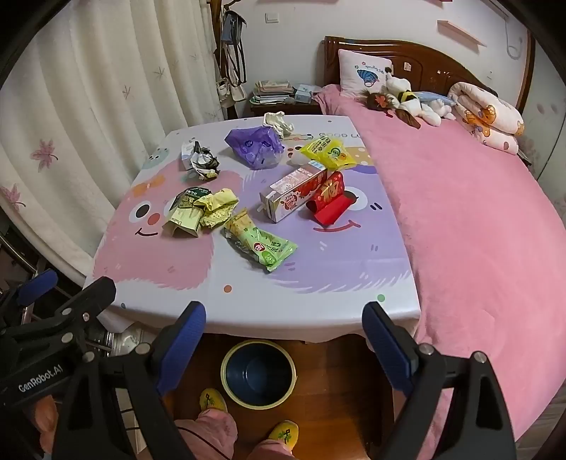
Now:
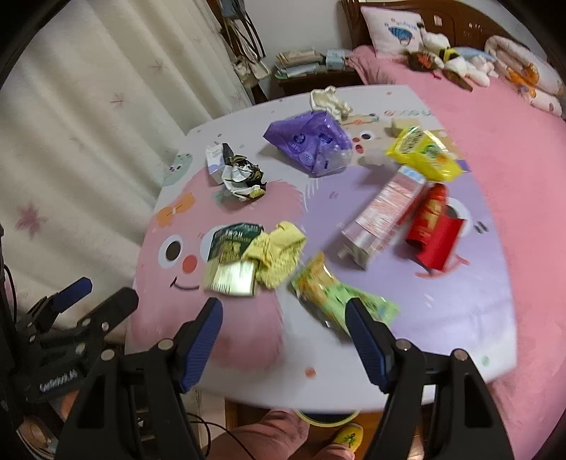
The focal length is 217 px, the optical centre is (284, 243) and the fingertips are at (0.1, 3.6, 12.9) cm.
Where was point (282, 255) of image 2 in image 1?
[221, 210]
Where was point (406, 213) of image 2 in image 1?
[306, 186]
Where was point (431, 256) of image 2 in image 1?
[324, 216]
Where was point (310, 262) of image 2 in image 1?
[237, 212]
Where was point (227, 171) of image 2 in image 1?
[195, 156]
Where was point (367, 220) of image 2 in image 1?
[277, 186]
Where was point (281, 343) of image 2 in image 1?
[210, 268]
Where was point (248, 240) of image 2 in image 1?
[200, 196]
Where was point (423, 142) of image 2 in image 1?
[330, 146]
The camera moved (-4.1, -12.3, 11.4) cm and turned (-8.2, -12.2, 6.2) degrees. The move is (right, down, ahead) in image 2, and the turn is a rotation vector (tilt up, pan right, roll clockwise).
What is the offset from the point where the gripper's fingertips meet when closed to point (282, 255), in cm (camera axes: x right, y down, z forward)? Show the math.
Same point in image 1: (221, 210)
Lens distortion: small
With the camera's turn undone = (221, 210) rotated by (8.2, 12.2, -6.2) degrees = (263, 184)
Parallax in y = 184 - 255 = -71 px
Pixels from centre = 184 - 243 = -59 px
Depth = (focal length × move down - pixels from centre × move ahead) / parallax = (217 × (-12.3) - (-59) × 11.4) / (-71) = (-2669.1 - (-672.6)) / (-71) = -1996.5 / (-71) = 28.1 cm
Right of the camera = (x - centre x) × depth / focal length = (282 - 284) × 28.1 / 217 = -0.3 cm
Down from the camera = (y - centre y) × depth / focal length = (255 - 243) × 28.1 / 217 = 1.6 cm
From the fingertips = (right, down, depth) - fingertips = (-0.3, 1.6, 28.1) - (0.1, 3.6, 12.9) = (-0.4, -2.0, 15.2) cm
Would closing now pinch that exact spot? no
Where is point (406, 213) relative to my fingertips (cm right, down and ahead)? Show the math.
Same point in image 1: (306, 186)
Lens distortion: large, but it mostly cancels out here
With the camera's turn undone = (306, 186) rotated by (8.2, 12.2, -6.2) degrees = (348, 143)
Parallax in y = 143 - 213 = -70 px
Pixels from centre = 143 - 243 = -100 px
Depth = (focal length × move down - pixels from centre × move ahead) / parallax = (217 × (-12.3) - (-100) × 11.4) / (-70) = (-2669.1 - (-1140)) / (-70) = -1529.1 / (-70) = 21.8 cm
Right of the camera ≈ 13.9 cm
Down from the camera ≈ -3.4 cm
From the fingertips = (right, down, depth) - fingertips = (13.9, -3.4, 21.8) - (0.1, 3.6, 12.9) = (13.8, -7.0, 8.9) cm
Would closing now pinch that exact spot? no
